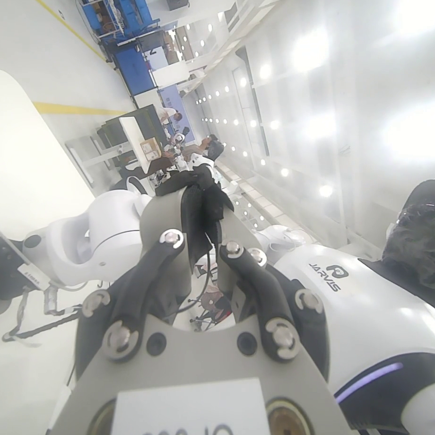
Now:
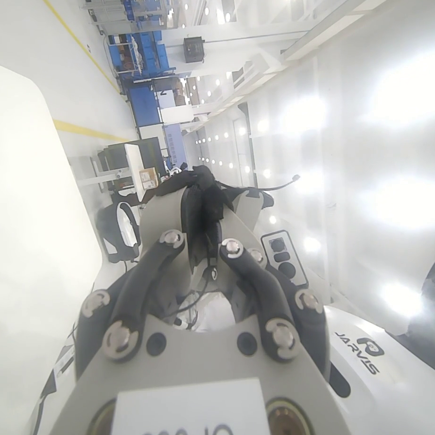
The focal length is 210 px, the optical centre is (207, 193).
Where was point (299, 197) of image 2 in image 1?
[310, 145]
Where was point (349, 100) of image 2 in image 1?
[360, 22]
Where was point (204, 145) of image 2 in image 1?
[205, 105]
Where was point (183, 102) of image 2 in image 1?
[175, 59]
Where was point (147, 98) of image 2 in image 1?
[135, 61]
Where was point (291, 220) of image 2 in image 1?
[303, 170]
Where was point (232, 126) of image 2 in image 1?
[232, 77]
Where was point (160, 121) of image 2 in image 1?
[154, 85]
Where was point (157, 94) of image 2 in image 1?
[146, 54]
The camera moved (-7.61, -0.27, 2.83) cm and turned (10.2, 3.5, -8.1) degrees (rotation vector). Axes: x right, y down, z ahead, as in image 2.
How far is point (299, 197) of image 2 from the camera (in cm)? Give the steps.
Same point in image 1: (310, 145)
Lens distortion: small
Without the rotation = (310, 145) rotated by (-10.2, -3.5, 8.1) degrees = (296, 197)
Parallax in x = 296 - 299 = -3 px, too small to triangulate
Depth ≈ 522.3 cm
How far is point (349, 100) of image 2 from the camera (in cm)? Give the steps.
Same point in image 1: (360, 22)
Lens distortion: small
Without the rotation = (360, 22) rotated by (-10.2, -3.5, 8.1) degrees = (343, 100)
Parallax in x = 343 - 349 = -6 px, too small to triangulate
Depth ≈ 373.7 cm
